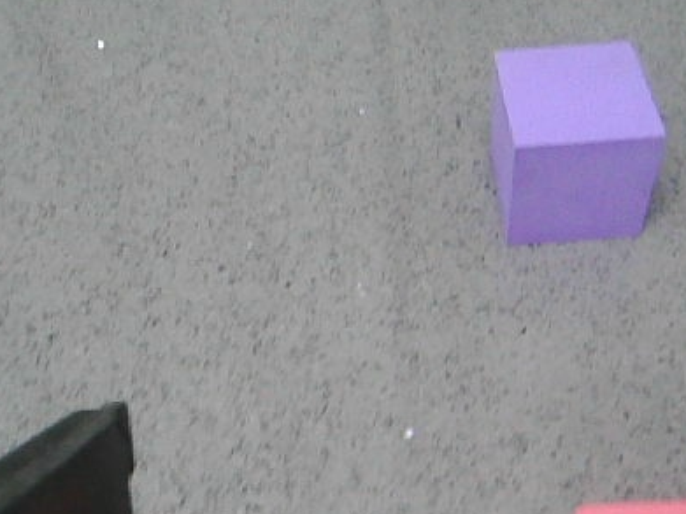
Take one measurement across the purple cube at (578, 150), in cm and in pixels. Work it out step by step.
Physical span ≈ 8.4 cm
Edges: (570, 47), (585, 239)
Span in the image = √((585 - 570)² + (239 - 47)²) = 193 px
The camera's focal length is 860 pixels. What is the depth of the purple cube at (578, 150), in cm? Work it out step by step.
Distance = focal length × physical span / span in the image = 860 × 8.4 / 193 = 37.4 cm
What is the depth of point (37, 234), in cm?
39.4
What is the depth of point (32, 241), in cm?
39.1
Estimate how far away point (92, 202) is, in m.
0.406
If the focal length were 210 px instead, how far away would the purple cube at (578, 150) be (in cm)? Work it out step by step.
Distance = focal length × physical span / span in the image = 210 × 8.4 / 193 = 9.1 cm
